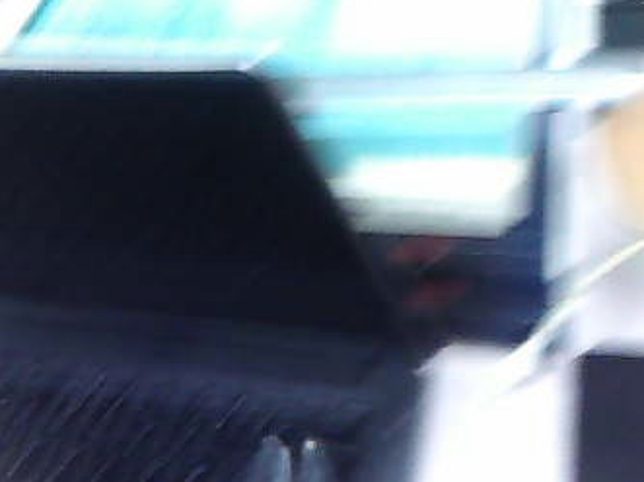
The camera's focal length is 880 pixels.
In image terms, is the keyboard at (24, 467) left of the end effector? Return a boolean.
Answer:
true
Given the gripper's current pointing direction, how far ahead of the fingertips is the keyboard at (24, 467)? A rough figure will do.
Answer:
Still 17 cm.
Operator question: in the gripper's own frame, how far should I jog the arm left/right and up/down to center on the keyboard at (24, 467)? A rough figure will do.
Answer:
Shift 14 cm left and 24 cm down.
